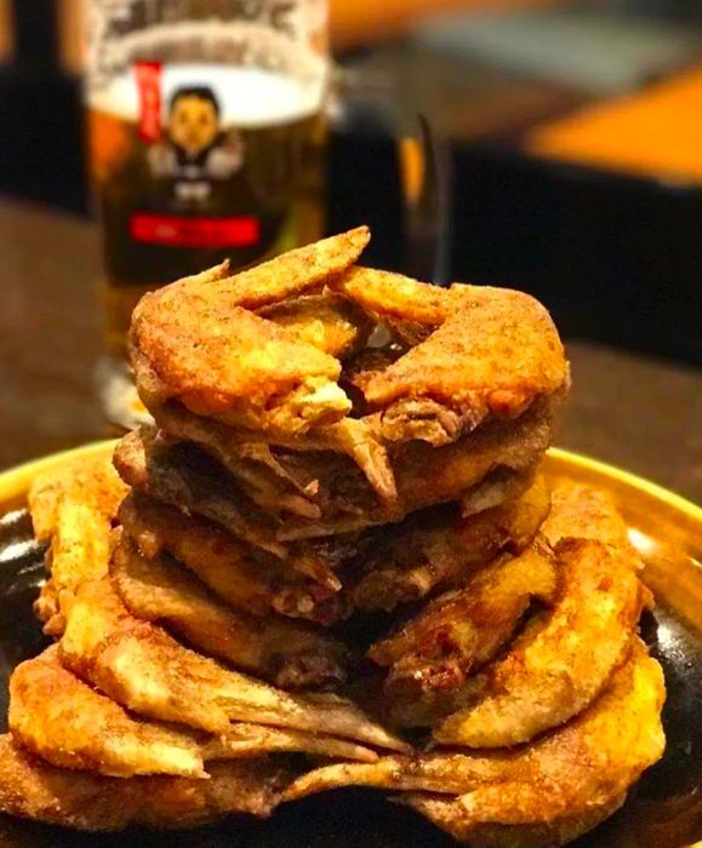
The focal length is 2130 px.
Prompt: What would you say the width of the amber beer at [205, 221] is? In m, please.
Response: 0.076 metres

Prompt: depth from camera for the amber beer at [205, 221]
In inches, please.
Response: 27.6 inches

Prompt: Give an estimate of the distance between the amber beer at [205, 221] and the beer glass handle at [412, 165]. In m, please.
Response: 0.076 metres

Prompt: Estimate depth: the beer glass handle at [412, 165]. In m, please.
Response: 0.725 metres

